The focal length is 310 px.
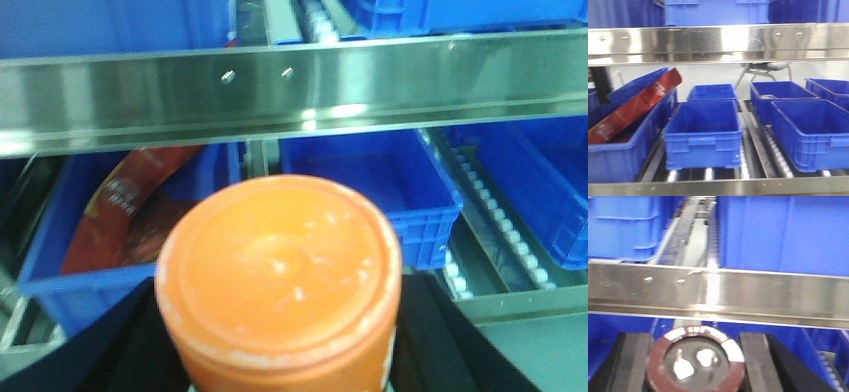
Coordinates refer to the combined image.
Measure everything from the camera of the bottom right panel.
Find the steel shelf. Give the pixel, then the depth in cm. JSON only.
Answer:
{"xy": [694, 295], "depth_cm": 54.2}

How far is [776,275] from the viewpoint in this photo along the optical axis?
536mm

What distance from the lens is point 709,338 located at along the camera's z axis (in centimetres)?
10.3

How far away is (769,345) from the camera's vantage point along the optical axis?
0.343ft

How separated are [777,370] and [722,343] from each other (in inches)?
0.72

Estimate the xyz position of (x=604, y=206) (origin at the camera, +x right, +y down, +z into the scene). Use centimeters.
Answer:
(-20.0, -15.3, 52.1)

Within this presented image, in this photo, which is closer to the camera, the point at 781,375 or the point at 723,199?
the point at 781,375

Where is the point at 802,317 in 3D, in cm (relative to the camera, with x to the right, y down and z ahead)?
(14.5, 4.0, 55.7)

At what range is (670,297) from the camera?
21.33 inches

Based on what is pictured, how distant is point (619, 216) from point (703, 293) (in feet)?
0.668

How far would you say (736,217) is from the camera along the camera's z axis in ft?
1.641

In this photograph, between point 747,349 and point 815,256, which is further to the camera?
point 815,256

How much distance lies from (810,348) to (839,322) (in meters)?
0.538

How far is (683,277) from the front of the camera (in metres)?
0.528

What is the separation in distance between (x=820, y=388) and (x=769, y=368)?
15mm

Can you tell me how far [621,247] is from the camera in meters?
0.558

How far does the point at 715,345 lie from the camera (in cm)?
10.1

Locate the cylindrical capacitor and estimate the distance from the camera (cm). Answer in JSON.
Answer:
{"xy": [695, 371], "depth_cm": 9.3}
